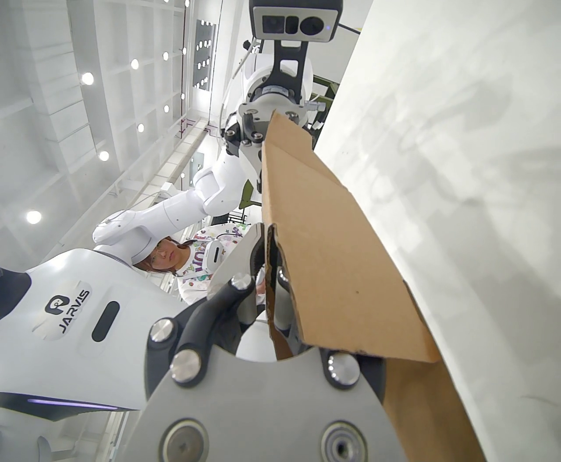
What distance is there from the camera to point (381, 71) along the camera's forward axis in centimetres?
35.8

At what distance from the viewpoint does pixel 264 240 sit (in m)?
0.105

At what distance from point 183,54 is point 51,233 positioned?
5.357m

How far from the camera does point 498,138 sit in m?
0.165

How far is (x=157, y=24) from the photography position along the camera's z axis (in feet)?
14.420

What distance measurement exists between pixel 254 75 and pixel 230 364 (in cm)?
29.0

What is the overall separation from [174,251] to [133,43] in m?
5.467

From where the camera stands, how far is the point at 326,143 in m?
0.572

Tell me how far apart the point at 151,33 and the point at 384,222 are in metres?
6.459

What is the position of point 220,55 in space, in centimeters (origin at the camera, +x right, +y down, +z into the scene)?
(-141.3, -404.9, 511.1)

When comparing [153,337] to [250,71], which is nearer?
[153,337]

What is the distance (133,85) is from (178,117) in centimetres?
191.5

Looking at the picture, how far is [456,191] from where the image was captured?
198mm

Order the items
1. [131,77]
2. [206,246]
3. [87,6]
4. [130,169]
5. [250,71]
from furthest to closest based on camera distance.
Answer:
[130,169] > [131,77] > [87,6] > [206,246] > [250,71]

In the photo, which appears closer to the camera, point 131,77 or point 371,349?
point 371,349

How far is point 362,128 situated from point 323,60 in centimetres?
104.2

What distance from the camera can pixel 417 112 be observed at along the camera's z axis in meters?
0.264

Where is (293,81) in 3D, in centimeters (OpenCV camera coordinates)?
(1.9, -15.3, 23.3)

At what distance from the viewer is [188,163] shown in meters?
6.223

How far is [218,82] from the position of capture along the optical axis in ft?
18.531

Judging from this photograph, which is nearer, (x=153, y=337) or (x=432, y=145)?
(x=153, y=337)

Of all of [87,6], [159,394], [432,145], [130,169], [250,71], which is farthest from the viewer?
[130,169]

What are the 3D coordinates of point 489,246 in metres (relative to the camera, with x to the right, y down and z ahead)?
(0.177, 0.026, 0.161)
